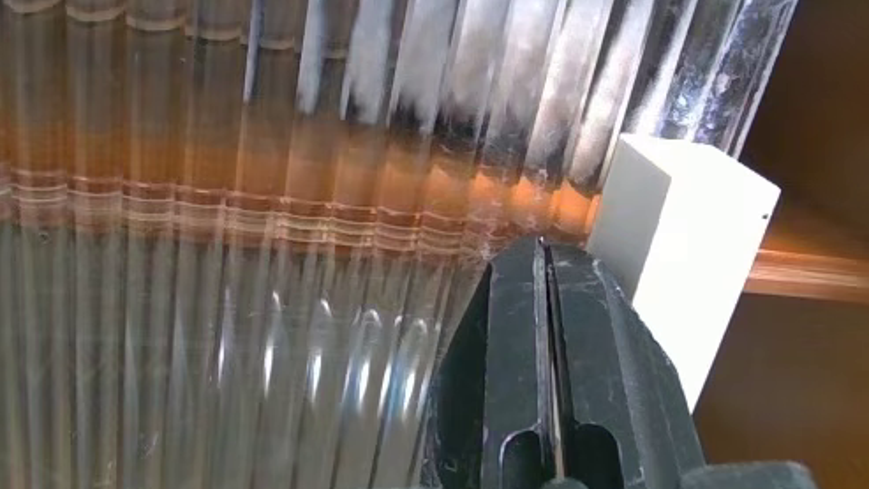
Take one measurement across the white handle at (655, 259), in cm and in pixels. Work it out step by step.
Physical size ~ 2.5 cm
Edges: (591, 234), (740, 294)
Apparent size = sqrt((740 - 591)**2 + (294 - 234)**2) = 161 px
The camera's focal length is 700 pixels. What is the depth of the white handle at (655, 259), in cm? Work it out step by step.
Depth = focal length * physical size / apparent size = 700 * 2.5 / 161 = 10.9 cm
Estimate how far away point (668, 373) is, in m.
0.09
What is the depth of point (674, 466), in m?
0.07
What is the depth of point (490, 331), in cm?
8.4
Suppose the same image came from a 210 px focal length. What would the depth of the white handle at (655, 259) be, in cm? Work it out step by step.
Depth = focal length * physical size / apparent size = 210 * 2.5 / 161 = 3.3 cm
